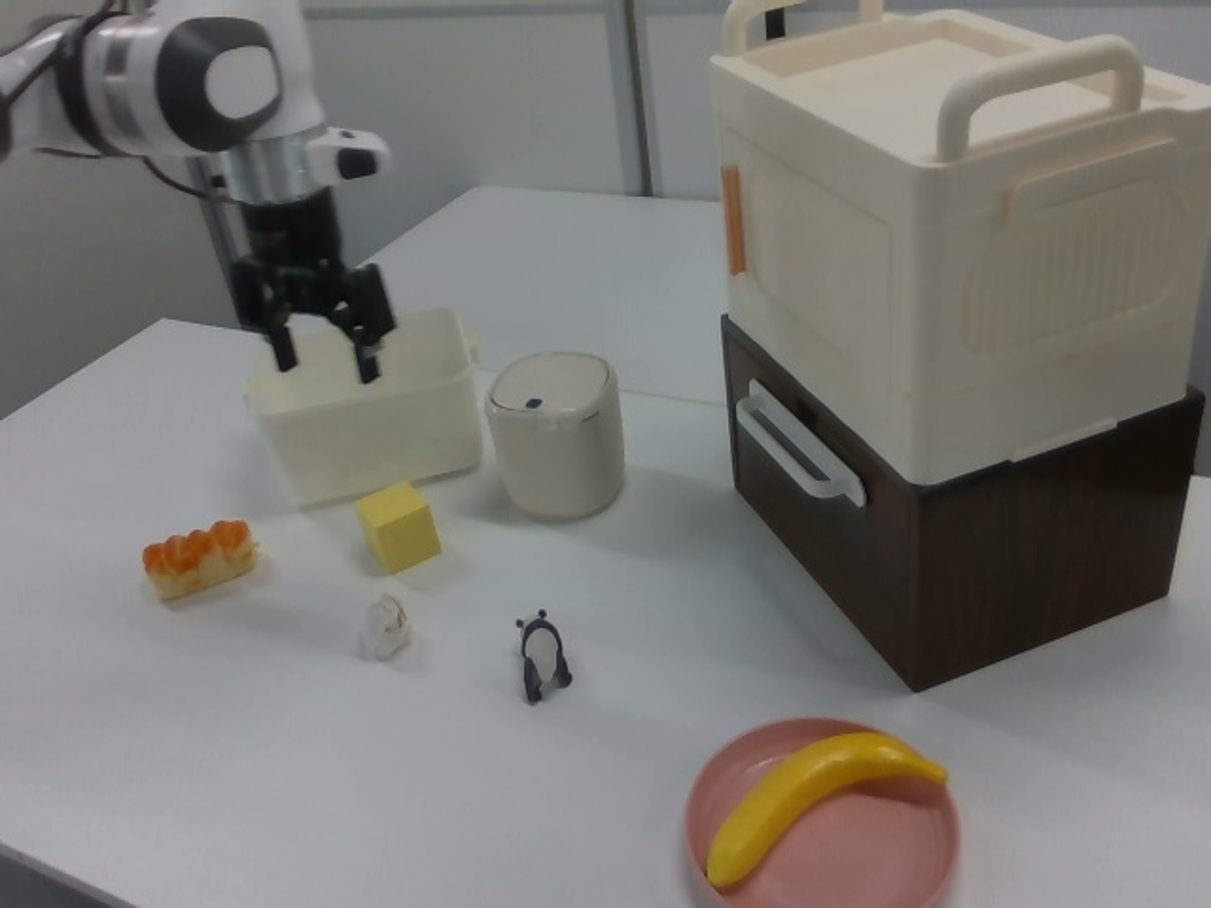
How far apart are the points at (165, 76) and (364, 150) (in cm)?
17.9
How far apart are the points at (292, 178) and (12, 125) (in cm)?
19.5
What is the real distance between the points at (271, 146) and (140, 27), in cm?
12.7
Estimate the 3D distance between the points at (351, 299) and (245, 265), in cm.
9.9
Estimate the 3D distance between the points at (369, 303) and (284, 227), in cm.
8.8
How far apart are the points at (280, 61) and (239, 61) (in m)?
0.062
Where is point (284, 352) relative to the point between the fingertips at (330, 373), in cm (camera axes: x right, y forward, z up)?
-4.2, 0.8, 1.9
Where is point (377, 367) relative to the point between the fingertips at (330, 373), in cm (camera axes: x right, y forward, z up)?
4.7, -2.8, 0.3
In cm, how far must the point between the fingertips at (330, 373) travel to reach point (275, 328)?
6.2
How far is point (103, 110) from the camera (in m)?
0.789
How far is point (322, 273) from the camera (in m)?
0.946
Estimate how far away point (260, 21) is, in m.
0.834
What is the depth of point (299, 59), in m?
0.871
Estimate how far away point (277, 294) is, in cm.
96.9
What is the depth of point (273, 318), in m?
0.990
